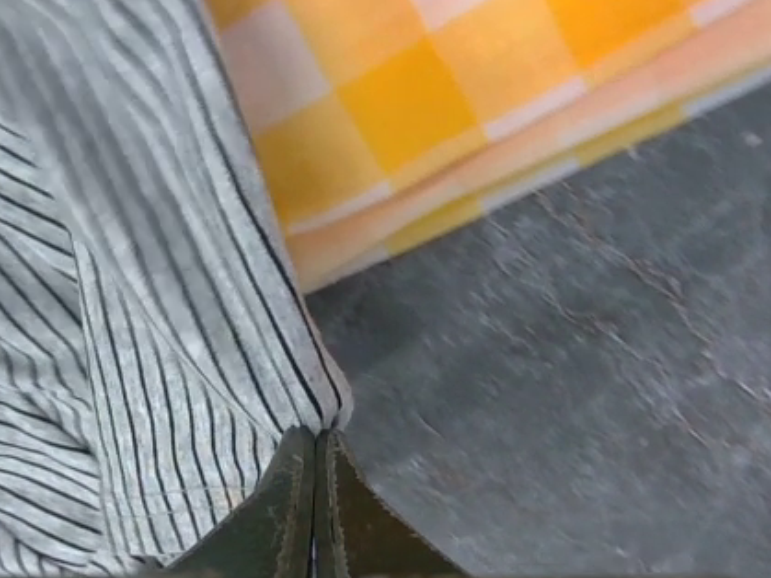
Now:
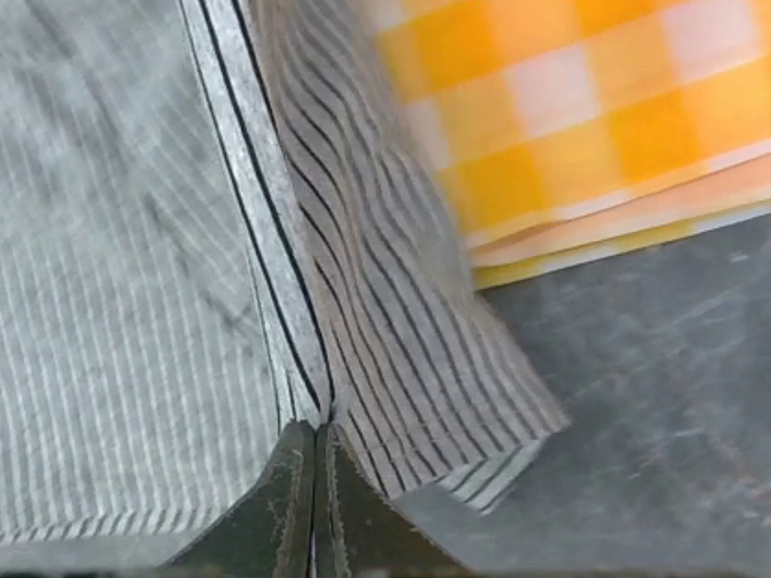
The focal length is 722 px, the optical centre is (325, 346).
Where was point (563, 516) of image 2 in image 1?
[560, 502]
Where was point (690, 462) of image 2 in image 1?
[713, 415]
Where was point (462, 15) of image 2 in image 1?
out of view
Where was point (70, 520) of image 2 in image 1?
out of view
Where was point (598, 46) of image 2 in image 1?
out of view
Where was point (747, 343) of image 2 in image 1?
out of view
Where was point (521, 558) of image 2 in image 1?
[517, 556]
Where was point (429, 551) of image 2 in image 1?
on the gripper
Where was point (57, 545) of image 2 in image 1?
out of view
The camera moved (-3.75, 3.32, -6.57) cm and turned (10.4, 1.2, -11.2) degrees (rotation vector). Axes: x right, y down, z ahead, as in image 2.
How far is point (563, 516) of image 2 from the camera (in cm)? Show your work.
Same point in image 1: (560, 502)
Lens distortion: small
Corrected for the turn = (560, 502) rotated by (-10.4, -1.2, 11.2) degrees = (508, 689)
Disparity in y = 689 − 516 = 173 px
Pixels from centre = 689 − 346 = 343 px
Depth = (focal length × move down − pixels from centre × move ahead) ÷ disparity = (722 × 3.32 − 343 × (-6.57)) ÷ 173 = (2397.04 − (-2253.51)) ÷ 173 = 4650.55 ÷ 173 = 26.9 cm
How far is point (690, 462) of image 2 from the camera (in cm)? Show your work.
Same point in image 1: (713, 415)
Lens distortion: small
Corrected for the turn = (713, 415) rotated by (-10.4, -1.2, 11.2) degrees = (676, 625)
Disparity in y = 625 − 462 = 163 px
Pixels from centre = 625 − 346 = 279 px
Depth = (focal length × move down − pixels from centre × move ahead) ÷ disparity = (722 × 3.32 − 279 × (-6.57)) ÷ 163 = (2397.04 − (-1833.03)) ÷ 163 = 4230.07 ÷ 163 = 26.0 cm
